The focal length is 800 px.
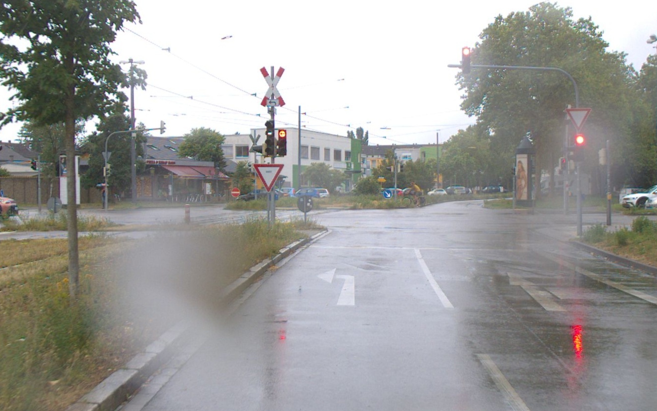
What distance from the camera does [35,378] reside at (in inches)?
214

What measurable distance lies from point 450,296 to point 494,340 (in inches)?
130

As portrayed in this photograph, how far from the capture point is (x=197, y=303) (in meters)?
9.84

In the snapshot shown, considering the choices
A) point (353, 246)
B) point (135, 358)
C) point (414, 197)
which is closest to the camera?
point (135, 358)

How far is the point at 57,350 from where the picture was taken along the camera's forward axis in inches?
238

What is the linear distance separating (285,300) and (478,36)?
55325mm

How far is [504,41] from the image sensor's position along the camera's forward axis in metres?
66.9

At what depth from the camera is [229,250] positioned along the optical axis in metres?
16.3

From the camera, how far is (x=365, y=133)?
21.1 m

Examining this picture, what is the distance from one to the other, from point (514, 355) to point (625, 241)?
44.4 feet

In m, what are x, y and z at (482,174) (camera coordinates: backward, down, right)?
(-26.86, -0.98, 5.18)

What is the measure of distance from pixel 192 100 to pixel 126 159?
49.4m

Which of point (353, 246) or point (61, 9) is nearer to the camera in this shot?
point (61, 9)

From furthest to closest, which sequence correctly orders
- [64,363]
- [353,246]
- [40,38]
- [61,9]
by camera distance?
[353,246] > [40,38] > [61,9] > [64,363]

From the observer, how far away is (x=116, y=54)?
8.75m

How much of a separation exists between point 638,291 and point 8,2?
394 inches

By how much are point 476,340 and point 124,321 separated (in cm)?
362

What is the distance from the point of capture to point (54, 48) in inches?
319

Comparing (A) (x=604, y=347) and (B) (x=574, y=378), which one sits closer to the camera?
(A) (x=604, y=347)

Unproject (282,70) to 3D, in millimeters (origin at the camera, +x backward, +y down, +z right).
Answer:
(-25985, -4182, -1525)

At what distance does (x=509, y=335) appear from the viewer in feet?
28.3

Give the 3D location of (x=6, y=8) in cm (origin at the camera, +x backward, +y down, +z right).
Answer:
(-780, -184, -316)
